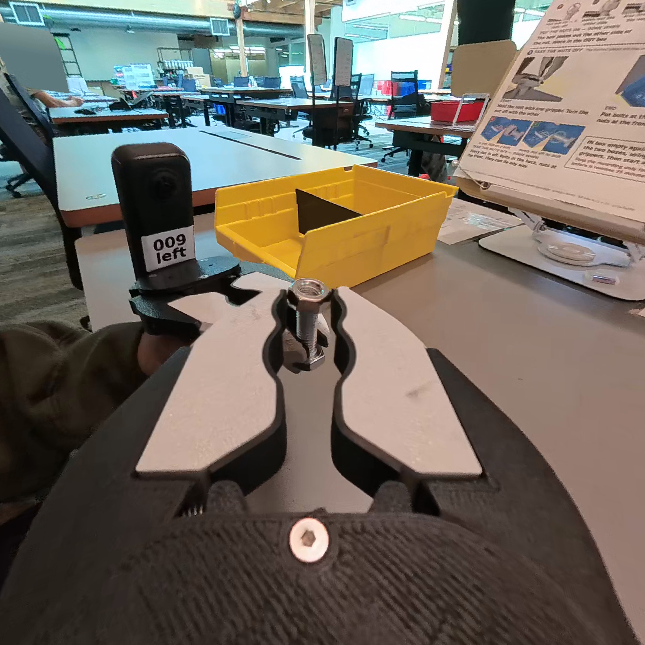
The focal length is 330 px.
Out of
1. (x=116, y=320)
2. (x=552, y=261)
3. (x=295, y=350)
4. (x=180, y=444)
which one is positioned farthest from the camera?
(x=552, y=261)

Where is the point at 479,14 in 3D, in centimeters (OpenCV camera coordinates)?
(73.6, -146.6, 153.9)

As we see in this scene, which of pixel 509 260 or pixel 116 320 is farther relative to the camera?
pixel 509 260

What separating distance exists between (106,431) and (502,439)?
85 millimetres

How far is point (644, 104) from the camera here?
1.204 feet

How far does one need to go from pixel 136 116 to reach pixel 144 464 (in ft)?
9.73

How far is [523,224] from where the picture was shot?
2.101 feet

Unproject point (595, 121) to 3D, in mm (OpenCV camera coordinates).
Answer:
(321, -239, 395)

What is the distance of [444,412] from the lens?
0.08 meters

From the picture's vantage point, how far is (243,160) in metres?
0.92

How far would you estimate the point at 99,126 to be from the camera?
92.43 inches

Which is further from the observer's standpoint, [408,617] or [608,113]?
[608,113]

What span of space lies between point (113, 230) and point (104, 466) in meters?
0.72

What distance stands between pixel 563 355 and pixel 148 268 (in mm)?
394

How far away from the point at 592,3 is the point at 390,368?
612 mm

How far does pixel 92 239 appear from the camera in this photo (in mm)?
554

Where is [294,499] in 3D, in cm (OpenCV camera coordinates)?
(-2.0, 11.8, 22.2)

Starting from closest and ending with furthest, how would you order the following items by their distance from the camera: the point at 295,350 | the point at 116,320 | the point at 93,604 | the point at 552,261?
the point at 93,604
the point at 295,350
the point at 116,320
the point at 552,261

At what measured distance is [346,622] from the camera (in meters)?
0.04

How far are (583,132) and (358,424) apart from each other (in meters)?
0.52

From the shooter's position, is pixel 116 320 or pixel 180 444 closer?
pixel 180 444

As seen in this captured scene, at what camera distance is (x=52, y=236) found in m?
2.35

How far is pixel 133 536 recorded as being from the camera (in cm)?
5.3
